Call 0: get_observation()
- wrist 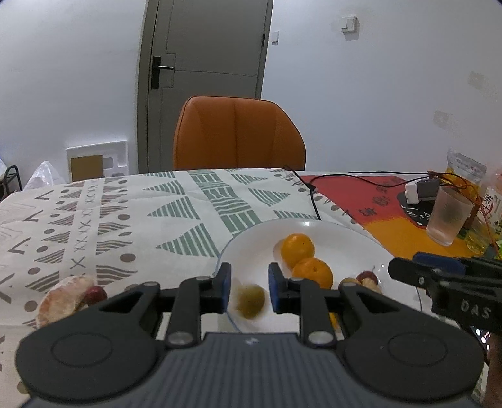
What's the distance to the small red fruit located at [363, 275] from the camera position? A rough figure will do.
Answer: It's 23 cm away.
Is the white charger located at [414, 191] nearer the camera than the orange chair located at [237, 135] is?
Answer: Yes
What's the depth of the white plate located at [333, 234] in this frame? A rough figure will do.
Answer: That's 29 cm.
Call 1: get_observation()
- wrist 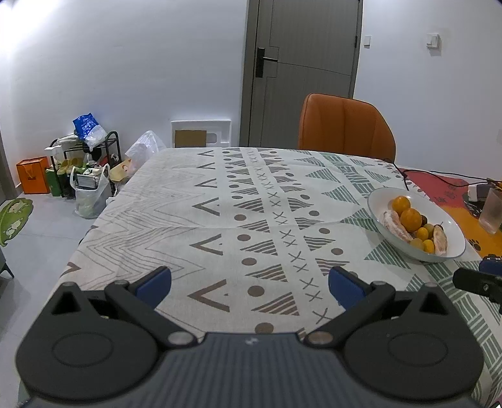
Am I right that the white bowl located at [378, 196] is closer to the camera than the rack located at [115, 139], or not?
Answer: Yes
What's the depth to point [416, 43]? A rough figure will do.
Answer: I'd estimate 87 cm.
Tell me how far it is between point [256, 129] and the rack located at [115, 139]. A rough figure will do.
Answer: Roughly 114 cm.
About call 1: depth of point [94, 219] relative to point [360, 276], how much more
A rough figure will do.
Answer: Point [94, 219] is 122 cm farther back.
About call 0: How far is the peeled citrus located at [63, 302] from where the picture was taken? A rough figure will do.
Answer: Its depth is about 16 cm.
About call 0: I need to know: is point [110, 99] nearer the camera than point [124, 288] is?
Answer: No
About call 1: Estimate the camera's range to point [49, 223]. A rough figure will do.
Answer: Close to 139 cm.
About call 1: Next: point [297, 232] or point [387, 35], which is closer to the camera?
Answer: Point [297, 232] is closer to the camera.
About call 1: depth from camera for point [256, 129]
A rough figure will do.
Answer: It's about 181 cm away.
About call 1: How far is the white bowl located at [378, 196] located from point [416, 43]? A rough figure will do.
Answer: approx 124 cm
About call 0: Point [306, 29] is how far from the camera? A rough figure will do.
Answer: Close to 111 cm.
